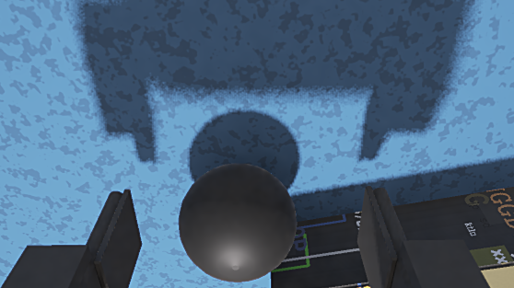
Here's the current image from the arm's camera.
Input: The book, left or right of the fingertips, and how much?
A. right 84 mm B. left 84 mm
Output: A
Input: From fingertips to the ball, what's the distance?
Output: 11 mm
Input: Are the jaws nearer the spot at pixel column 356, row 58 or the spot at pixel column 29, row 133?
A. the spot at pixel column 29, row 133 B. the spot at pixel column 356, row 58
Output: B
